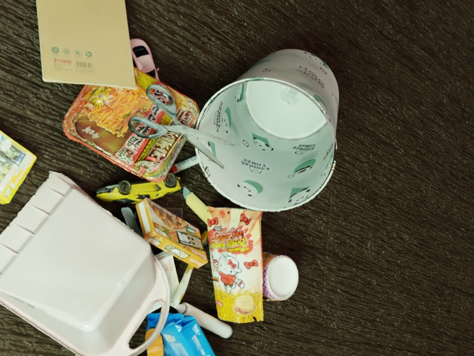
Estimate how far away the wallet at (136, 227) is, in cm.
103.6
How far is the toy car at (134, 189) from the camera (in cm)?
98.9
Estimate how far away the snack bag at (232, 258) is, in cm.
106.4
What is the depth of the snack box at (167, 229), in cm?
99.4
